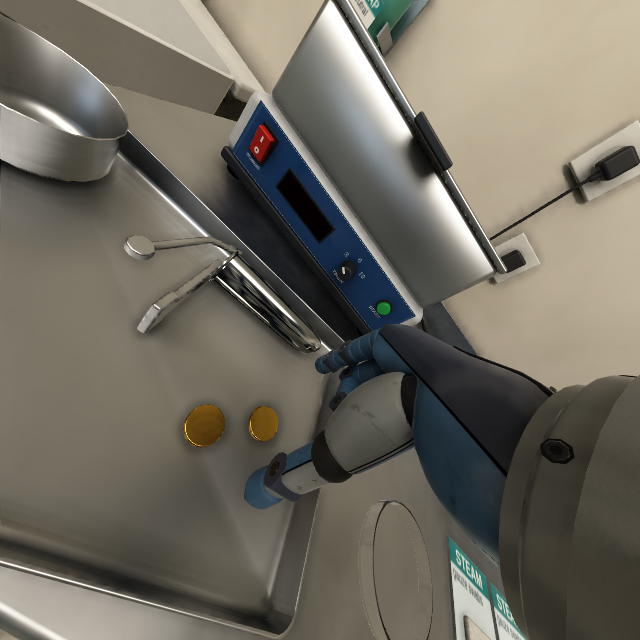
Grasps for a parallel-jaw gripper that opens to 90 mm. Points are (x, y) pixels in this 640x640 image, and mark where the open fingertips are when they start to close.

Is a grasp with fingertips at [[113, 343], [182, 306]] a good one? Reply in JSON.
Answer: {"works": true}

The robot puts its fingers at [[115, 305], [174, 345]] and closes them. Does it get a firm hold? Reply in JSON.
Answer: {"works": true}

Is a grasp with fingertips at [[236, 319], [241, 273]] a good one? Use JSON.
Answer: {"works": true}

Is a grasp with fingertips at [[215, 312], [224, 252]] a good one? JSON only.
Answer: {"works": true}

